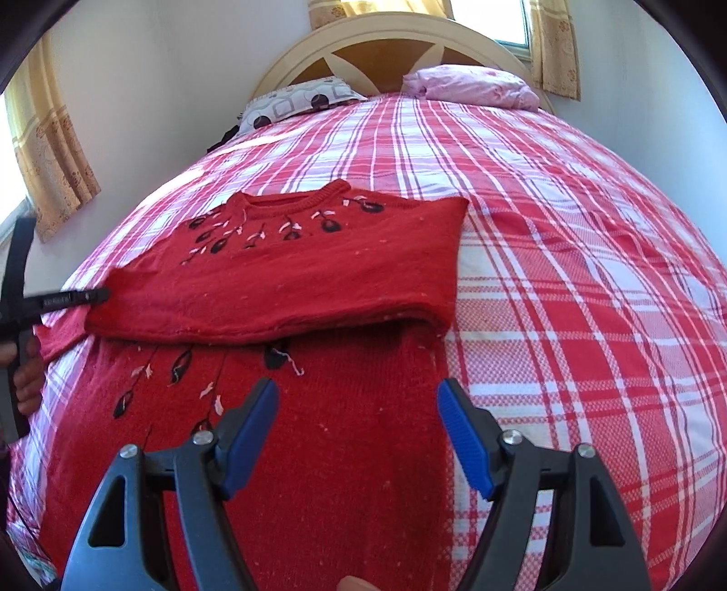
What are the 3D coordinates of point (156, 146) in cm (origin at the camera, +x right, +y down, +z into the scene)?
(-130.5, -107.6, 122.9)

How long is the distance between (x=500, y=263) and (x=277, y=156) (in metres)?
0.564

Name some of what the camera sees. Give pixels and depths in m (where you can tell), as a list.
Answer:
- red-and-white plaid bedspread [568, 255]: 0.193 m
- arched wooden headboard [386, 50]

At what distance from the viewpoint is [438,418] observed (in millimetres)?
121

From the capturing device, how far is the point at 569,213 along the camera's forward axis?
0.241m

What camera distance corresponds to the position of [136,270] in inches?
11.54

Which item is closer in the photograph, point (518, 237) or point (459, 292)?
point (459, 292)

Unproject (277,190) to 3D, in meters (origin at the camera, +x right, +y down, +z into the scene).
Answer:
(-0.111, -0.171, 0.361)

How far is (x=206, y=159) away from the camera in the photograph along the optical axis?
30.14 inches

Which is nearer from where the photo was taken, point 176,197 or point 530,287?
point 530,287

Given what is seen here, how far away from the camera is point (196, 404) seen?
15.6 centimetres

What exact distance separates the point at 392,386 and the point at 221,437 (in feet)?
0.301

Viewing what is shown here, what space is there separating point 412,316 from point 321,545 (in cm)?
12.7

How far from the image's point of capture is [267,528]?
0.322 ft

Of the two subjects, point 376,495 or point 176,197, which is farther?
point 176,197

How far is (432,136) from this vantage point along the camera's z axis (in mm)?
481

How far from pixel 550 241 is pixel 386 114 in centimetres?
74.9

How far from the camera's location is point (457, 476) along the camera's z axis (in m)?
0.104
